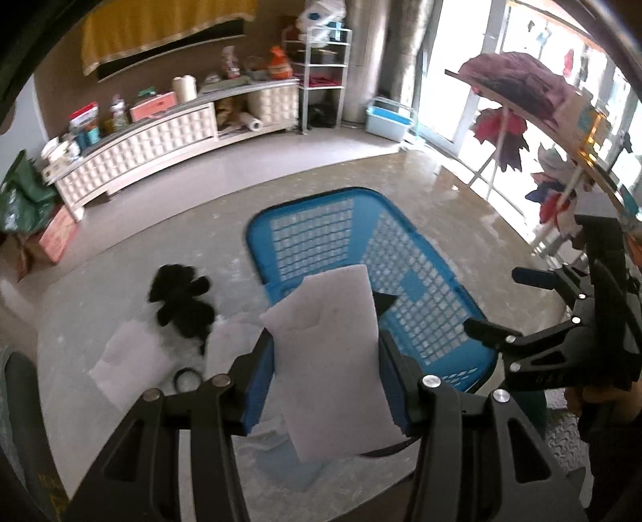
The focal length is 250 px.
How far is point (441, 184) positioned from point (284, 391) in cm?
62.8

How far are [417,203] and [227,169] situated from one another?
1130mm

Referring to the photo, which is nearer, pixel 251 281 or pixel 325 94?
pixel 251 281

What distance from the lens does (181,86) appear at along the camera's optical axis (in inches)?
34.20

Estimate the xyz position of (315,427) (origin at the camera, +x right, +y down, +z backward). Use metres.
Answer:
(-0.004, 0.072, -0.095)

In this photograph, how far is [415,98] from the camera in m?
1.50

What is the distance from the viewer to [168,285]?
0.920 ft

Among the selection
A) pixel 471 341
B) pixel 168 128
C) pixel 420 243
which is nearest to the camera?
pixel 471 341

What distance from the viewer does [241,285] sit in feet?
1.14

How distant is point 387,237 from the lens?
0.29 meters

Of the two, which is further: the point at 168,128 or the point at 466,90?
the point at 466,90

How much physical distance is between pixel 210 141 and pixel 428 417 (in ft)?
5.32

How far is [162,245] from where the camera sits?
37.9cm

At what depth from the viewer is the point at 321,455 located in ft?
0.30

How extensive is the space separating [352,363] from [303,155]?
1.45 meters

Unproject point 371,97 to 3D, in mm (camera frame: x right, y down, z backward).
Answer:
(362, -1287, -1502)

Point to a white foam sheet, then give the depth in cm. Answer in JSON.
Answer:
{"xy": [337, 353], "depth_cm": 10.3}

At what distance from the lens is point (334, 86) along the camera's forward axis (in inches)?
52.65
